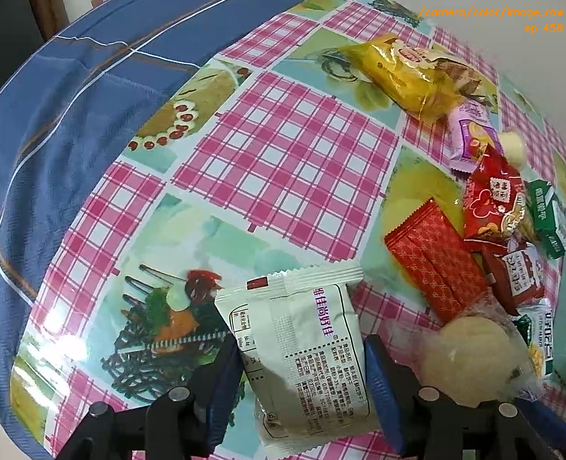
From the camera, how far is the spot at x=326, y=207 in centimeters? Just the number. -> 16.8
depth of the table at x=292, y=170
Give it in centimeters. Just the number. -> 17.4
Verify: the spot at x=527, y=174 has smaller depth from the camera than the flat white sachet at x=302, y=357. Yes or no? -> No.
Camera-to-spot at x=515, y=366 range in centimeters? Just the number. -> 10.3
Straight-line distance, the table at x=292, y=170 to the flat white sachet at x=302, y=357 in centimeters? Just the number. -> 11.4
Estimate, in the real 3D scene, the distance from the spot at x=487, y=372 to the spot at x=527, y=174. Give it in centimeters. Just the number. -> 26.8
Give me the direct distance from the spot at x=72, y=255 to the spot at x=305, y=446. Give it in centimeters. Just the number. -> 16.3
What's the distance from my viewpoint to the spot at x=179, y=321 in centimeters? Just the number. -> 13.3
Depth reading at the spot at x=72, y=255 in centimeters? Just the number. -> 13.4
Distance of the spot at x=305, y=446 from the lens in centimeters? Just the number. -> 9.2
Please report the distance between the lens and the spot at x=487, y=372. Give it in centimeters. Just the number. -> 10.2
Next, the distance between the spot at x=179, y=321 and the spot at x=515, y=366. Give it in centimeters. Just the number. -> 18.9
